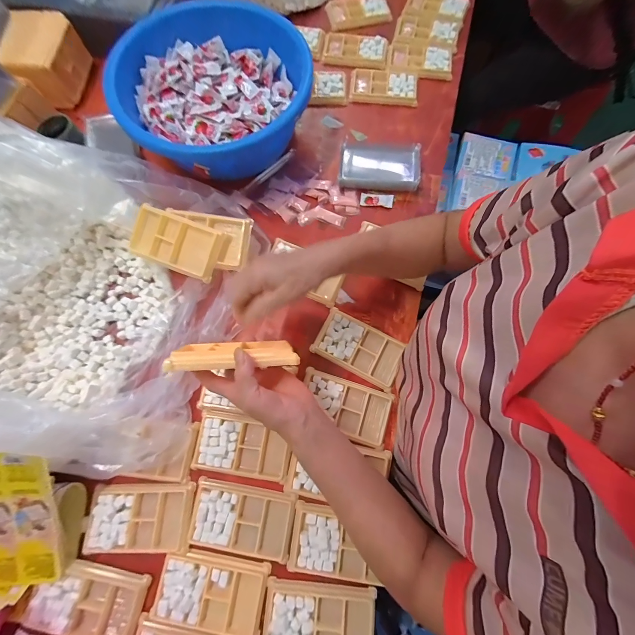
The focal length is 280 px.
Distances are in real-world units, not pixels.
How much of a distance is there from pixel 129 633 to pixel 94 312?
433 millimetres

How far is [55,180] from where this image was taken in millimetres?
397

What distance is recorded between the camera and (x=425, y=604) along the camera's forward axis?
25.6cm

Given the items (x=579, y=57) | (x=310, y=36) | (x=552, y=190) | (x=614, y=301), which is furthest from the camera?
(x=579, y=57)

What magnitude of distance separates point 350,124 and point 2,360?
698mm

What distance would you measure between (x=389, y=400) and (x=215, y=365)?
257 millimetres

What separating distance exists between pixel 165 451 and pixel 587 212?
1.656 feet

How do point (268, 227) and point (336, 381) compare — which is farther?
point (268, 227)

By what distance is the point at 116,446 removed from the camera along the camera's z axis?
0.359m

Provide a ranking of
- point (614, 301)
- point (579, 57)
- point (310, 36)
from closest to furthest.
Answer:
point (614, 301)
point (310, 36)
point (579, 57)

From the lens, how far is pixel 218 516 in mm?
378

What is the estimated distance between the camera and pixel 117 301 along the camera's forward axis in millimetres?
461

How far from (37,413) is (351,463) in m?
0.366

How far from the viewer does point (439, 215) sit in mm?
378

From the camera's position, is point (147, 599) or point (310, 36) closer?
point (147, 599)

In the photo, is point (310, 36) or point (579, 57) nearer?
point (310, 36)

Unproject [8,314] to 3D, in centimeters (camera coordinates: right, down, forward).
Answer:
(-45.5, -0.4, 41.4)

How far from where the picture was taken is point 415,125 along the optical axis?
561 mm

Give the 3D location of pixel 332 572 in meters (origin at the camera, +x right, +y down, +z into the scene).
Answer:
(0.019, 0.325, 0.358)

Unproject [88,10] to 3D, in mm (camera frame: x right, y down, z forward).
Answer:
(-443, -592, 543)

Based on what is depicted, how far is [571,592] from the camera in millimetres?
152

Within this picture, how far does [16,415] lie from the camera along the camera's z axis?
1.037 ft

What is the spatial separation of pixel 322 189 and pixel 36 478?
57.3 cm
